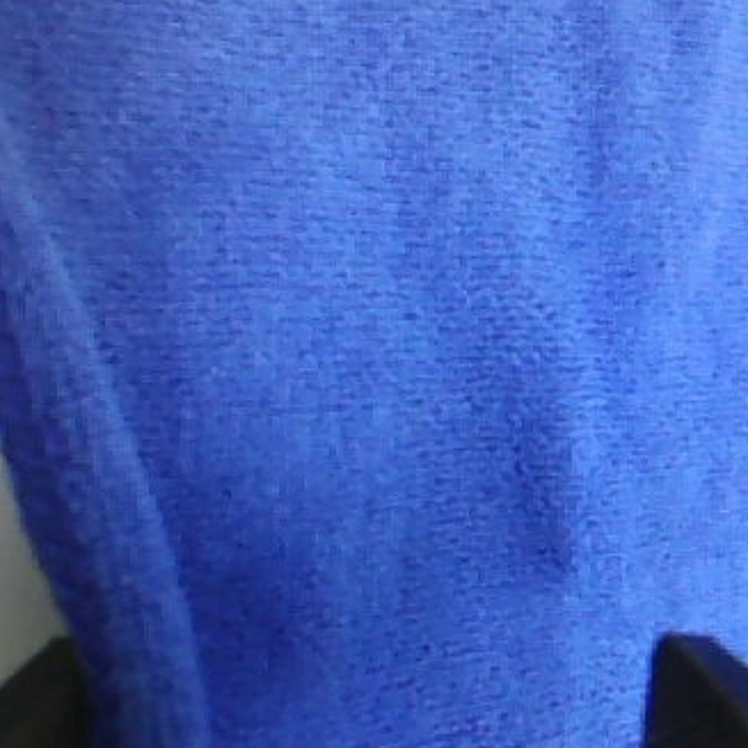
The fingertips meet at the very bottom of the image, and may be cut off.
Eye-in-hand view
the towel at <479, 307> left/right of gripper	right
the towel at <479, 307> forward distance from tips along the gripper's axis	0.03 meters
